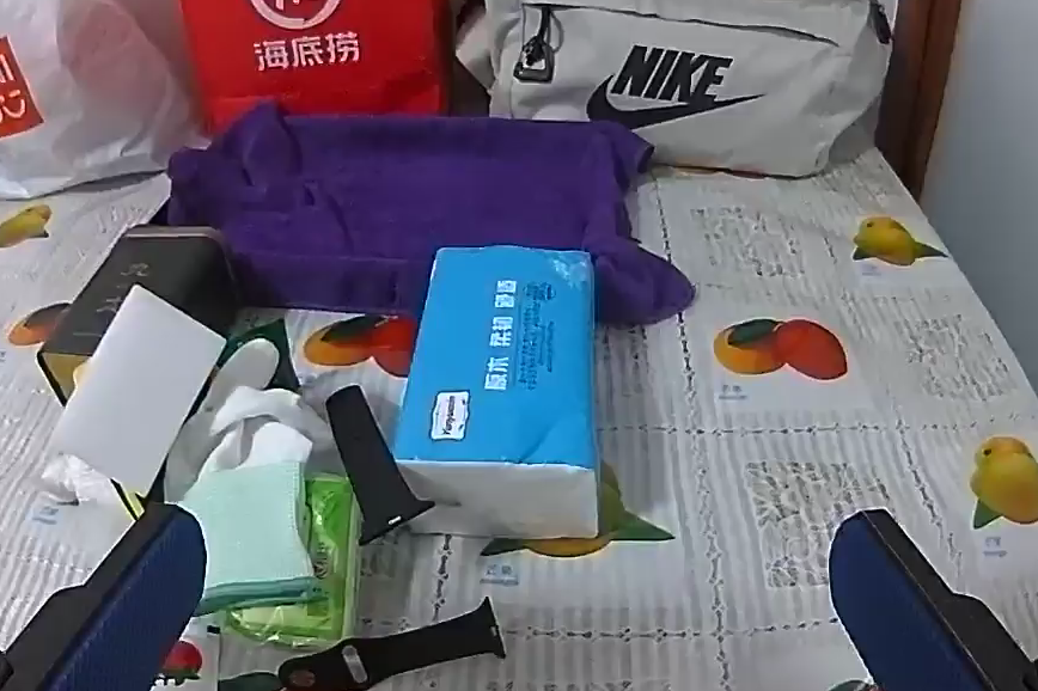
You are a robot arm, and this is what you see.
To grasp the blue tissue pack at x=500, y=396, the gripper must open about 84mm.
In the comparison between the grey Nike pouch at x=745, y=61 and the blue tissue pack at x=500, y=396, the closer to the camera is the blue tissue pack.
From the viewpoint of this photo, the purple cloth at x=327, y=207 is 547mm away.
